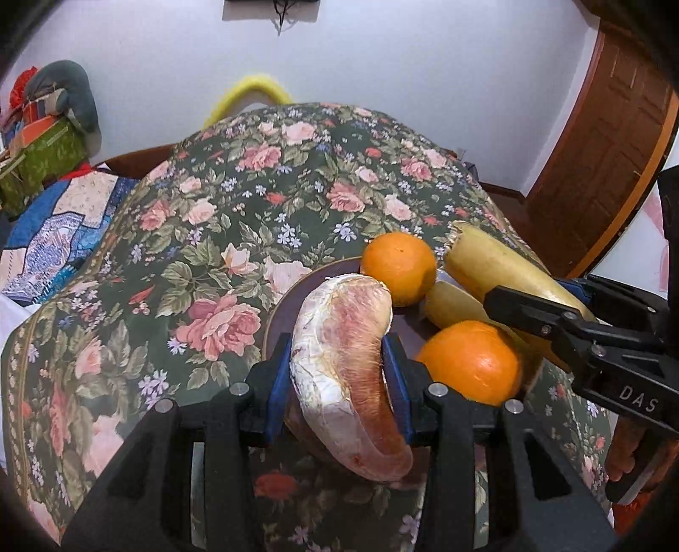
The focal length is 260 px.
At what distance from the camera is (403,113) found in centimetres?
120.1

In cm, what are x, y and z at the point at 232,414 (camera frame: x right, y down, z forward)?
(-3.1, 4.1, 6.3)

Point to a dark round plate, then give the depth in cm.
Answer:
(293, 297), 19.3 cm

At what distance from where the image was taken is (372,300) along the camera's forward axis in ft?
0.420

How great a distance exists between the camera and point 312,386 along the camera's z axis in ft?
0.295

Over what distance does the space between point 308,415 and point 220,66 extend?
4.327 feet

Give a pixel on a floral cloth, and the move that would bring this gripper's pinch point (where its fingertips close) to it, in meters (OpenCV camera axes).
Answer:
(254,191), offset (-0.100, -0.131, 0.151)

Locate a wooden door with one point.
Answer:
(607, 140)

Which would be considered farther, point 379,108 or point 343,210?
point 379,108

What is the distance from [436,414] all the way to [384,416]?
35mm

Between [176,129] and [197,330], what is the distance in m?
1.310

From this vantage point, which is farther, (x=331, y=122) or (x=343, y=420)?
(x=331, y=122)

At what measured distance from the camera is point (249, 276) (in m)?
0.213

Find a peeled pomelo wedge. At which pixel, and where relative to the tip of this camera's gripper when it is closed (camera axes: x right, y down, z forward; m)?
(343, 356), offset (0.002, -0.001, -0.027)

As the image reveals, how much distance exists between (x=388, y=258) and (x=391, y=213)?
0.454 ft

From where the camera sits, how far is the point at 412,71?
100.0cm

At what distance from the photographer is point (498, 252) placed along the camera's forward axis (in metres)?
0.124

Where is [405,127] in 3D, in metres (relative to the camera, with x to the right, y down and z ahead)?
(0.140, -0.313, 0.482)

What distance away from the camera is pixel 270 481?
10.5 centimetres

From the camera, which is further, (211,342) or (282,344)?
(211,342)

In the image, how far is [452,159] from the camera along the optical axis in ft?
1.508
